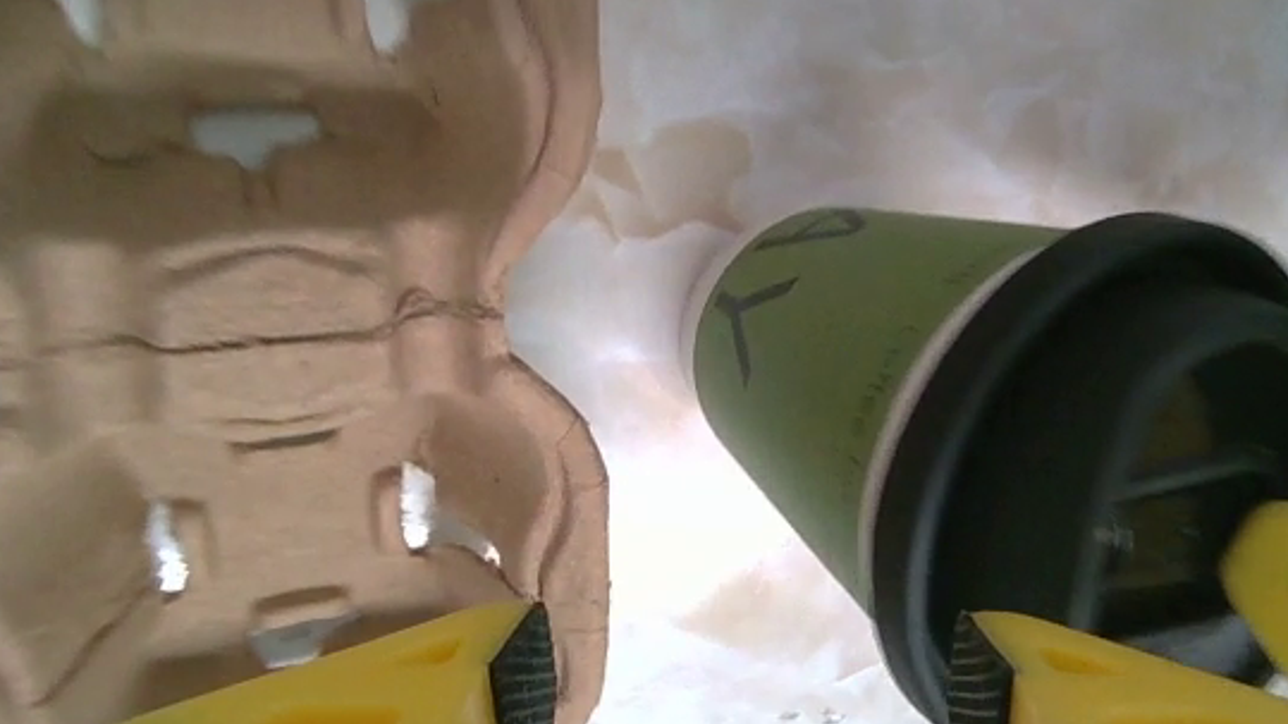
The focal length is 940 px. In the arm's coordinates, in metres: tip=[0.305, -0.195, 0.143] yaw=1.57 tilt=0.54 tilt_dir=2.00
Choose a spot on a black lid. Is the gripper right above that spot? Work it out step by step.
Black lid: at (1019, 505)
Spot straight below the gripper: (528, 410)
Offset right in the image ≈ 0.043 m
Offset up in the image ≈ 0.004 m
Image right, in the arm's axes = (cos(yaw), sin(yaw)) = (cos(1.57), sin(1.57)) = (0.001, 1.000)
Image up, in the arm's axes = (-sin(yaw), cos(yaw)) = (-1.000, 0.001)
Move = offset right × image right + offset up × image up = 0.043 × (0.001, 1.000) + 0.004 × (-1.000, 0.001) = (-0.004, 0.043) m
New position = tip + move = (0.305, -0.195) + (-0.004, 0.043) = (0.301, -0.152) m
Length of the move = √((-0.004)² + 0.043²) = 0.043 m
Lined up (within 0.02 m)? 0.043 ≥ 0.02, so no
